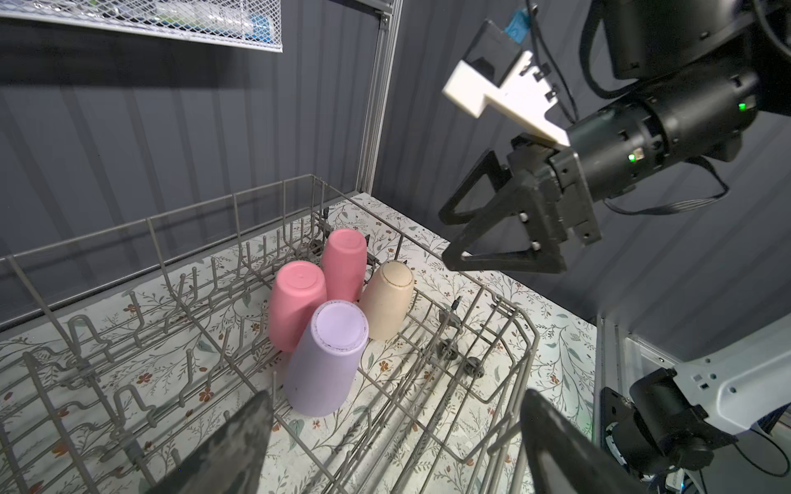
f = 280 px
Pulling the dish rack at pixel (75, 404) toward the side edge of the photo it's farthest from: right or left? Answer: Right
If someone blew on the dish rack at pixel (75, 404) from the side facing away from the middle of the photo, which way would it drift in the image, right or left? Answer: Right
